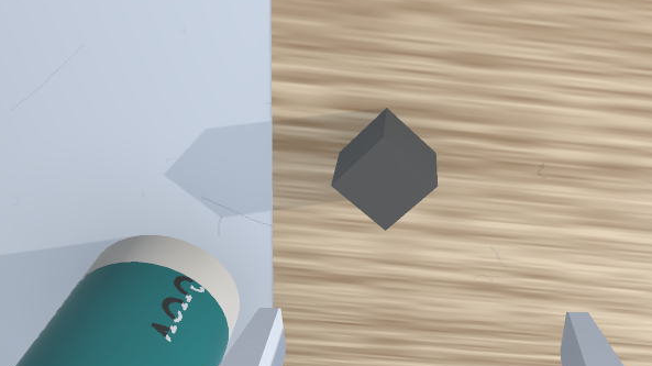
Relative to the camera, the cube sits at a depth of 17 centimeters.
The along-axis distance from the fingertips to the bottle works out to 5 centimeters.
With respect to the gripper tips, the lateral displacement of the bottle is 8 centimeters left.
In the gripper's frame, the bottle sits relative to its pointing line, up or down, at 5 centimeters down.
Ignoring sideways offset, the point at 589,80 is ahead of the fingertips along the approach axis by 10 centimeters.
